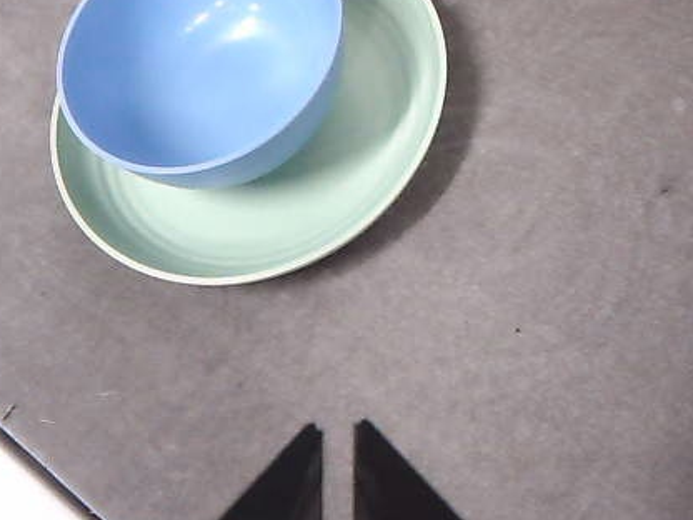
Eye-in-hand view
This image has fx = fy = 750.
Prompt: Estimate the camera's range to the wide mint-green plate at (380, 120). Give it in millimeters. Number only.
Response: 364

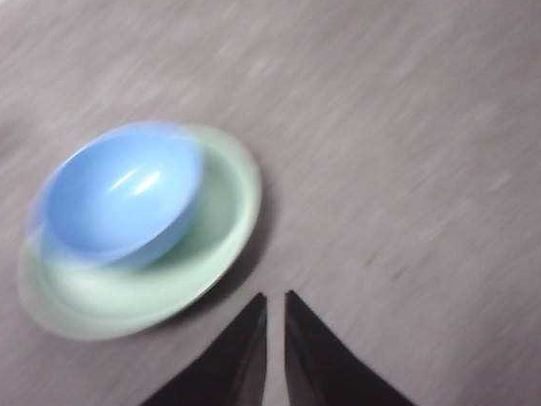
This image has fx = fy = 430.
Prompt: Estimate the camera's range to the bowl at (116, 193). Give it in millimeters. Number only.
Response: 414

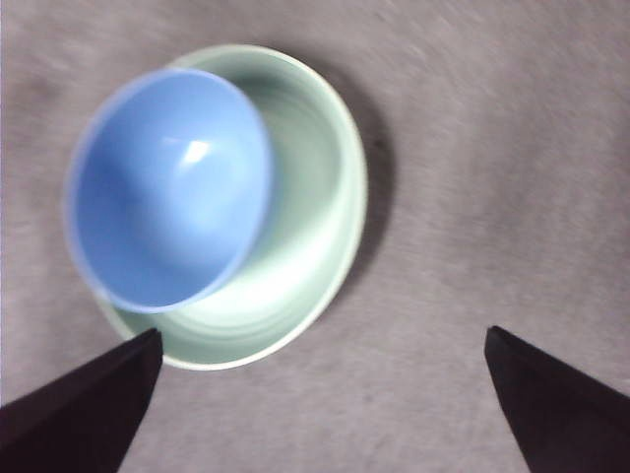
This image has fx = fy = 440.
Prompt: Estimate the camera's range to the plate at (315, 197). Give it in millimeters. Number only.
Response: 281

